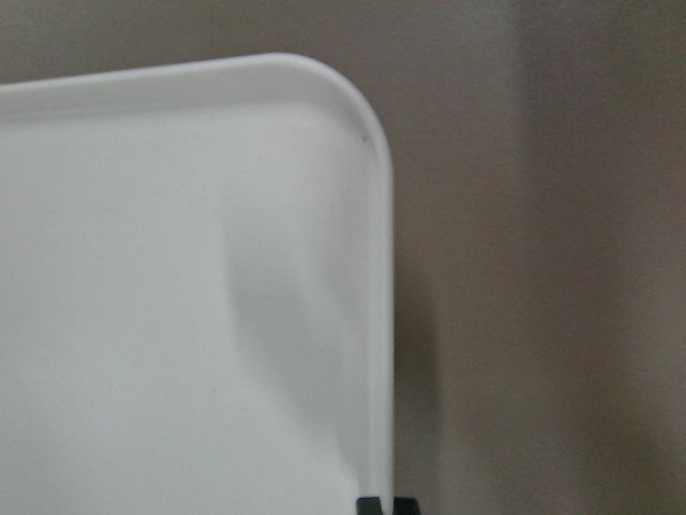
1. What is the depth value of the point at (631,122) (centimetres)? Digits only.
23.0
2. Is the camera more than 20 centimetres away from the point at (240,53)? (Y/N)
Y
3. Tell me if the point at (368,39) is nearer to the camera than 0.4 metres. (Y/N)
Y
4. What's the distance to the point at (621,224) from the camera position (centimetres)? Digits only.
23.8
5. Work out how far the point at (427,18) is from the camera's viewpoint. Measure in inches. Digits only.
10.0
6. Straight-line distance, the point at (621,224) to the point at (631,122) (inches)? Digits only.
1.9
